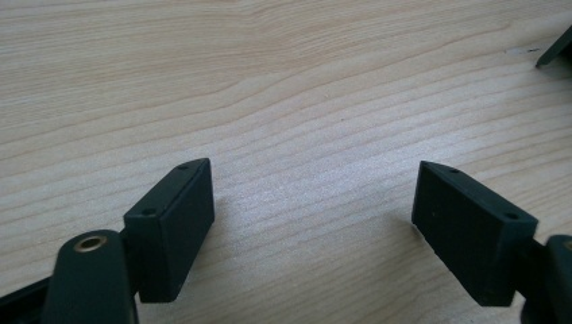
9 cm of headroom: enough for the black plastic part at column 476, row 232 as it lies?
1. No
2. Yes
2.
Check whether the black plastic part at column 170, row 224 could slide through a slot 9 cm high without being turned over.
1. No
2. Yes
2.
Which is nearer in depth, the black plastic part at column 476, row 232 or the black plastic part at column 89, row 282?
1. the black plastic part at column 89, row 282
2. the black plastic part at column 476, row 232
1.
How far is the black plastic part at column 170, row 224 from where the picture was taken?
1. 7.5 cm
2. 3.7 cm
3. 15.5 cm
1.
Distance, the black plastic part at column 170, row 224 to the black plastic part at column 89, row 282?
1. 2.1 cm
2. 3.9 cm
1.
